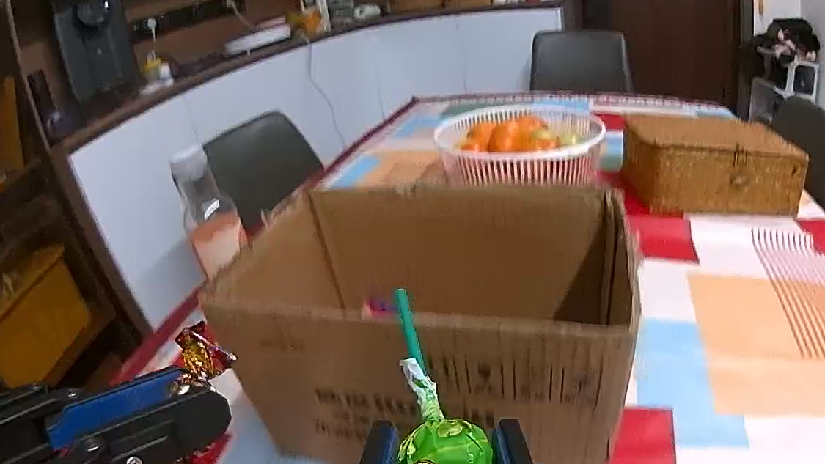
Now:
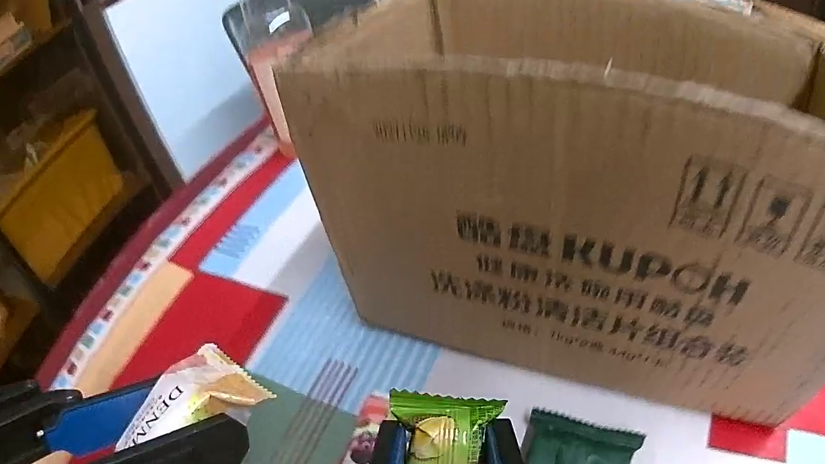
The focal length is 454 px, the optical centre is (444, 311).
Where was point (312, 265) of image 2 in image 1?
[248, 410]
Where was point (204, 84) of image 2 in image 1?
[159, 228]
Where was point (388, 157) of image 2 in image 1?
[270, 356]
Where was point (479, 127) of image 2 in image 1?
[310, 343]
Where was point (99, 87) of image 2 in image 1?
[65, 223]
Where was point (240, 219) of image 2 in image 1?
hidden
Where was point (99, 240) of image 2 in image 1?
[71, 369]
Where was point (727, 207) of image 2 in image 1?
[453, 375]
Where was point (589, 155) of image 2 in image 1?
[368, 356]
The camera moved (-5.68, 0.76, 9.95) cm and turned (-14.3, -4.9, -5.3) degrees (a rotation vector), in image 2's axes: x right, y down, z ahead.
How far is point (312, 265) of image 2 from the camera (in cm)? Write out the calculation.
Same point in image 1: (248, 410)
Lens distortion: too large to triangulate
Depth: about 29.0 cm
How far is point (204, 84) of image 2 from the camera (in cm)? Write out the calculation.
Same point in image 1: (159, 228)
Lens distortion: too large to triangulate
Depth: about 83.0 cm
